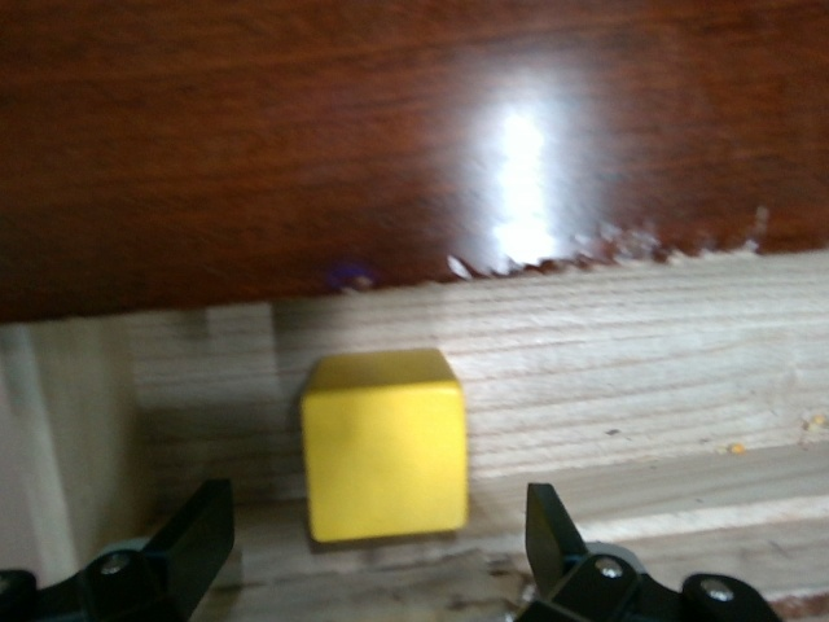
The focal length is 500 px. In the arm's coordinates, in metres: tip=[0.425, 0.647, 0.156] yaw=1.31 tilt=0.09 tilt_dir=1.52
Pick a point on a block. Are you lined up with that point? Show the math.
Block: at (385, 445)
Spot straight below the gripper: (384, 495)
Gap right in the image ≈ 0.001 m
Gap up in the image ≈ 0.017 m
Image right, in the arm's axes = (cos(yaw), sin(yaw)) = (cos(1.31), sin(1.31)) = (0.258, 0.966)
Image up, in the arm's axes = (-sin(yaw), cos(yaw)) = (-0.966, 0.258)
Move = gap right × image right + gap up × image up = 0.001 × (0.258, 0.966) + 0.017 × (-0.966, 0.258) = (-0.016, 0.005) m
New position = tip + move = (0.425, 0.647) + (-0.016, 0.005) = (0.409, 0.652) m
Length of the move = √((-0.016)² + 0.005²) = 0.017 m
Lined up (within 0.02 m)? 0.017 < 0.02, so yes
